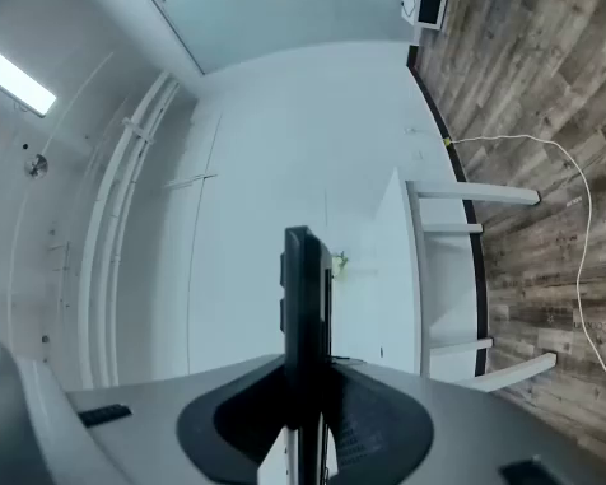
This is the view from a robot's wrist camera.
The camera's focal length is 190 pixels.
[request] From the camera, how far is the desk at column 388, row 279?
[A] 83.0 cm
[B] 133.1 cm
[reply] A
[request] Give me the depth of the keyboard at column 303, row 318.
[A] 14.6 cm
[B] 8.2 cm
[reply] B
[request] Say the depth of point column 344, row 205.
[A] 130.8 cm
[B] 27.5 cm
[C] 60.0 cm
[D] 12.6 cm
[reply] A
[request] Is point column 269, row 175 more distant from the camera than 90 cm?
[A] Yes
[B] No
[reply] A
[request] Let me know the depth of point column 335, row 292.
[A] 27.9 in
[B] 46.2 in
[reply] B
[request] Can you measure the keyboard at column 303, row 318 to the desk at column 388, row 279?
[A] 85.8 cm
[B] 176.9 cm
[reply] A
